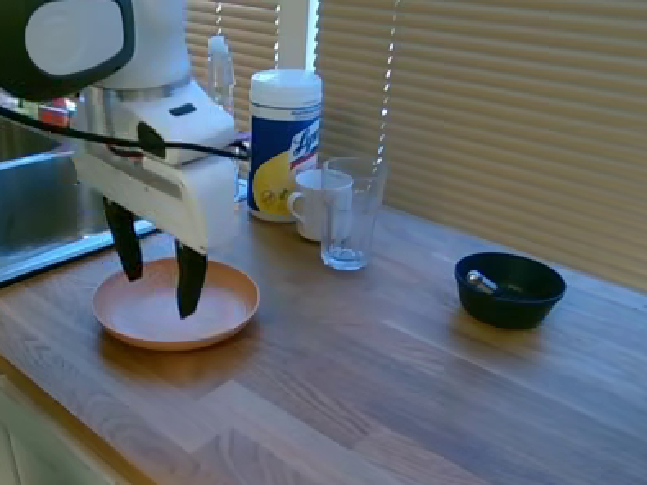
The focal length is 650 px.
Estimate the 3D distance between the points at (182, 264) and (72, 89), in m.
0.185
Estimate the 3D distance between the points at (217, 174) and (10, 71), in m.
0.163
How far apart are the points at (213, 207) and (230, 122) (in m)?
0.066
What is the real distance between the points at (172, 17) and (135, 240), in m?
0.235
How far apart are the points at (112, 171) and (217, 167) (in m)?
0.127
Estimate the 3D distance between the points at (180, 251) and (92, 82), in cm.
16.7
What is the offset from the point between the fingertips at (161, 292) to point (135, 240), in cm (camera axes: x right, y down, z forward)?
-2.6, -5.2, -0.1
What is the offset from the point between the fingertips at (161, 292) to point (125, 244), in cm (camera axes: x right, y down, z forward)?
-3.5, -4.7, -0.7
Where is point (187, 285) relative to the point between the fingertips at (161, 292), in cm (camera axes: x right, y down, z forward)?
3.1, -0.4, -6.0
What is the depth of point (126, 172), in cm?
55.8
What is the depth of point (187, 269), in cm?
57.1
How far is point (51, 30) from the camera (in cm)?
39.5
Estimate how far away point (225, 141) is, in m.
0.492
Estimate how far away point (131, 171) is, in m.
0.554
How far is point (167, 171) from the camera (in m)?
0.493
